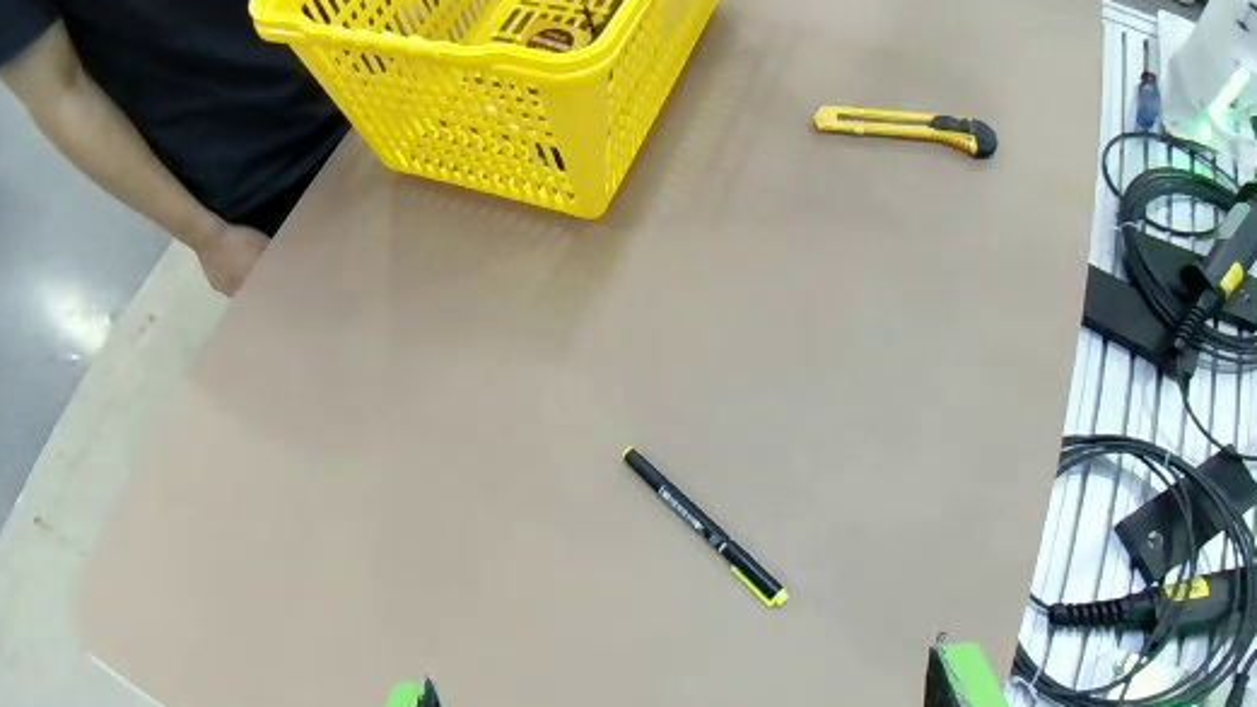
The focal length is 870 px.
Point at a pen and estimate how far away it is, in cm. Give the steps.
Pixel: (732, 551)
Opposite edges: (626, 449), (781, 604)
Span in the image = sqrt((781 - 626)^2 + (604 - 449)^2) = 219 px
Real span ≈ 13.4 cm
Distance from the camera = focal length * real span / span in the image = 870 * 13.4 / 219 = 53.2 cm
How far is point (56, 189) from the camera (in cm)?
200.7
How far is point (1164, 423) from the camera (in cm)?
67.5
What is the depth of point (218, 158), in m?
0.79
